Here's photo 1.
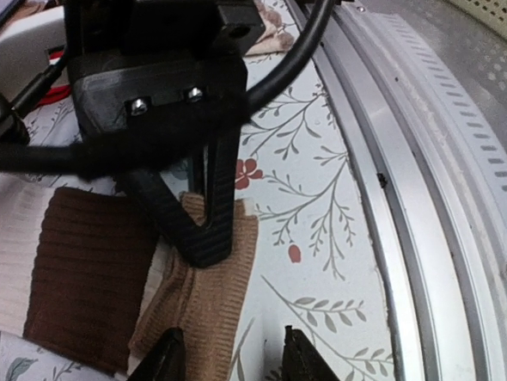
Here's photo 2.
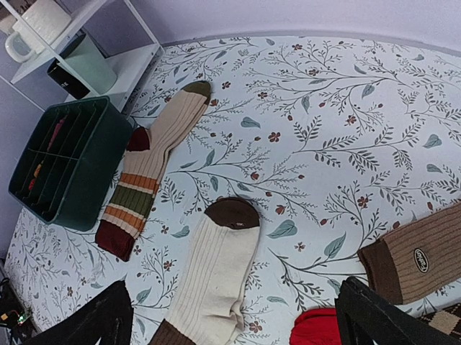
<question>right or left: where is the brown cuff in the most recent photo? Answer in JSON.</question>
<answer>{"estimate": "right"}</answer>
